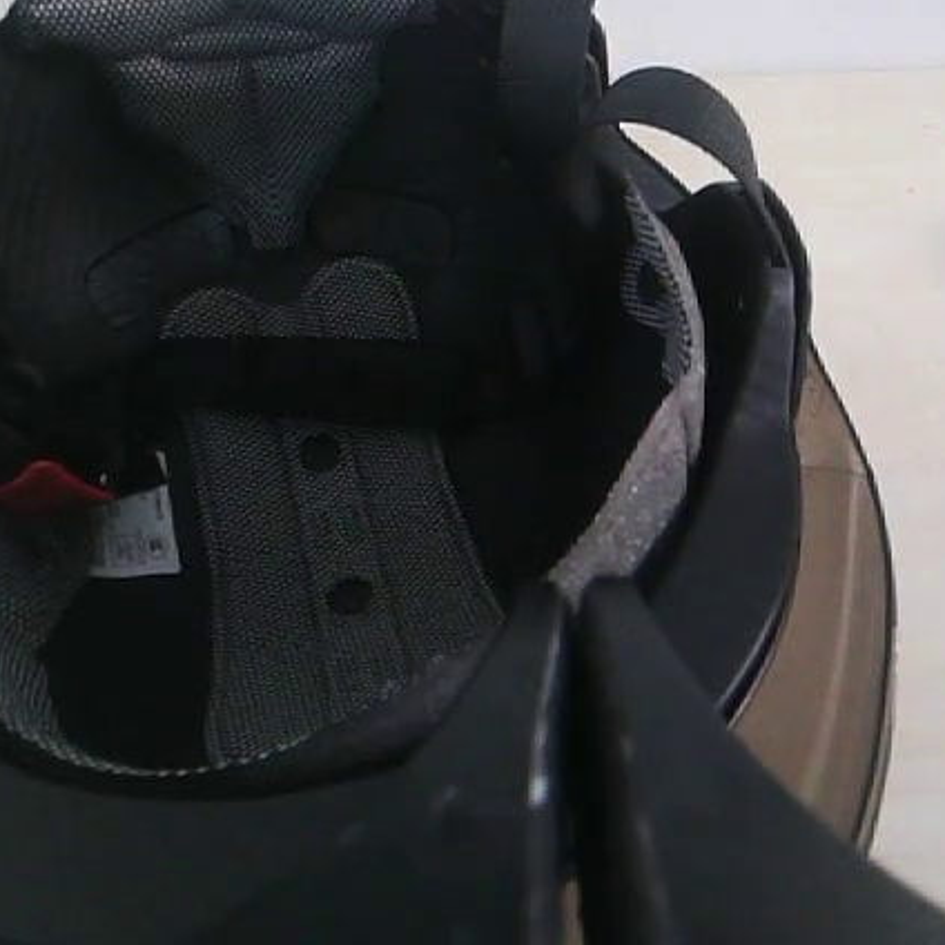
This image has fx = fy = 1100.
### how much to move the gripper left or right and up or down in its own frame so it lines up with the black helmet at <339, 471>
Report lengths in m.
Left: 0.072 m and down: 0.078 m

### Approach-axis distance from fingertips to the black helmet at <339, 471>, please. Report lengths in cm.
~20.9 cm

